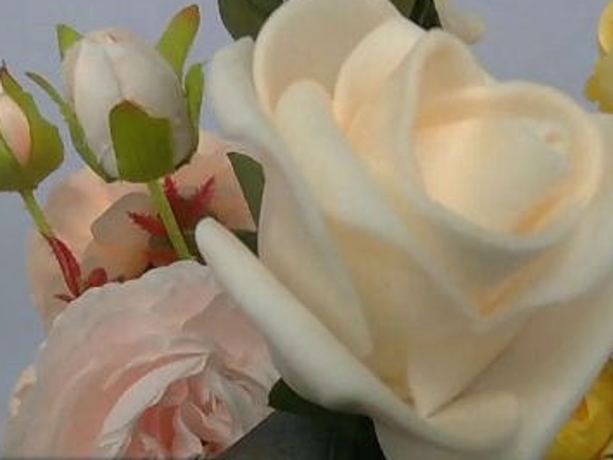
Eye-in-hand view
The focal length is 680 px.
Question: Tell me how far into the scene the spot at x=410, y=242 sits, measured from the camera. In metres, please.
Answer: 0.07 metres.

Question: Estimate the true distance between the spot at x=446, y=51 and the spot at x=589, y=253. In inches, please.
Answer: 1 inch.

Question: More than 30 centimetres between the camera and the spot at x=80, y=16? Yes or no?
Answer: Yes.

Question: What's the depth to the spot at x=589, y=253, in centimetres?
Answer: 7 centimetres.

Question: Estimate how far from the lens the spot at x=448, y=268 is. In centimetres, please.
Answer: 7 centimetres.

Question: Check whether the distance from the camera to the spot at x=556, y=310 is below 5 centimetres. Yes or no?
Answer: No.

